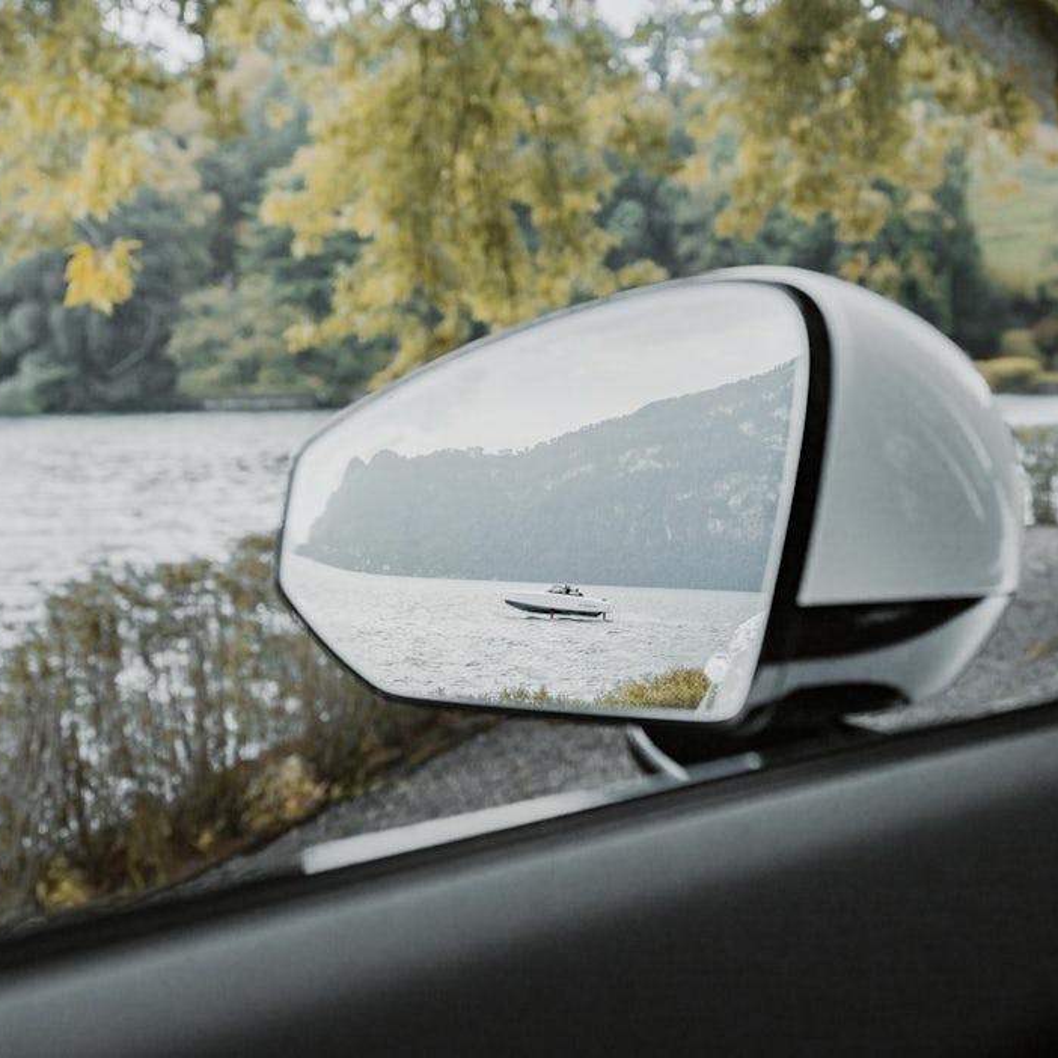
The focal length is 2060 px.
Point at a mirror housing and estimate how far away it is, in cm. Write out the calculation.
Pixel: (751, 522)
Opposite edges: (284, 538), (1022, 483)
Size in the image = √((1022 - 284)² + (538 - 483)²) = 740 px
Actual size ≈ 25.0 cm
Depth = focal length × actual size / size in the image = 2060 × 25.0 / 740 = 69.6 cm
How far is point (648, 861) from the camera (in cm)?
65.1
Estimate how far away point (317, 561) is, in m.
0.706
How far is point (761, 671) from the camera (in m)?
0.704
